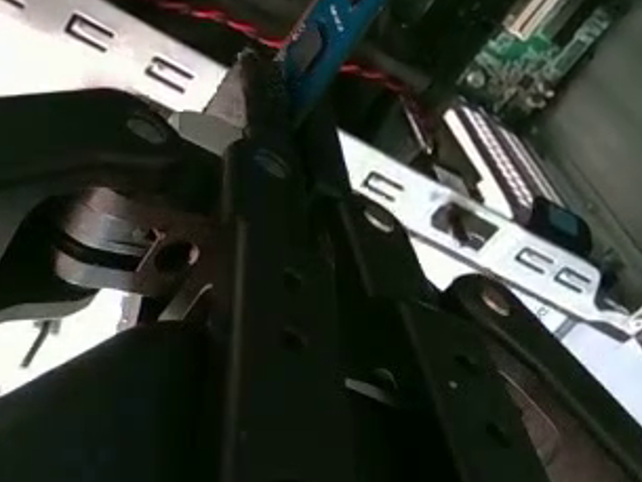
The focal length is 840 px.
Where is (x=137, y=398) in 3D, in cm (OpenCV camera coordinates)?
(-1.8, 1.5, 8.0)

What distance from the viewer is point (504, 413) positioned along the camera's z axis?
0.312 ft

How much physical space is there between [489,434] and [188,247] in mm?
49

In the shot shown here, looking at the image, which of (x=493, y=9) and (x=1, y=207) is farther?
(x=493, y=9)

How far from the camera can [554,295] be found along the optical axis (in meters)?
0.260

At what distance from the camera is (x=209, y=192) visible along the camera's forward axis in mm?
121

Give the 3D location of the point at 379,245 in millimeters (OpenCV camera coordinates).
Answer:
(8, 0, 124)

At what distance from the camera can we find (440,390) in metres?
0.093

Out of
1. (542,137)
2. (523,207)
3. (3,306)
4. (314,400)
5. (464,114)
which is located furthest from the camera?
(542,137)

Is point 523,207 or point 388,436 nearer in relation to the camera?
point 388,436

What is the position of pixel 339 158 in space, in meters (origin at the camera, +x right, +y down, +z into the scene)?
(0.003, -0.014, 0.144)

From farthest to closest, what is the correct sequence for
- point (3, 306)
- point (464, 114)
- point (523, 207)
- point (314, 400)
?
1. point (464, 114)
2. point (523, 207)
3. point (3, 306)
4. point (314, 400)

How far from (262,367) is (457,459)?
21 mm

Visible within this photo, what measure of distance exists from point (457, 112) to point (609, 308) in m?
0.131

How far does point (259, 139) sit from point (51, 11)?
0.297ft

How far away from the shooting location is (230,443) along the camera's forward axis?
0.235 ft

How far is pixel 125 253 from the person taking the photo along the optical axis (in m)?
0.115

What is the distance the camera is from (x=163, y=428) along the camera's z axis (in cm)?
7.9

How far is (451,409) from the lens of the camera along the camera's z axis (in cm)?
9.1

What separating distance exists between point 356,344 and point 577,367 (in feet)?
0.109

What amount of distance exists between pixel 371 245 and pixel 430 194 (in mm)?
113

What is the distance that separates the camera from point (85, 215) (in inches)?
4.33

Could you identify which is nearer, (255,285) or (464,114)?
(255,285)
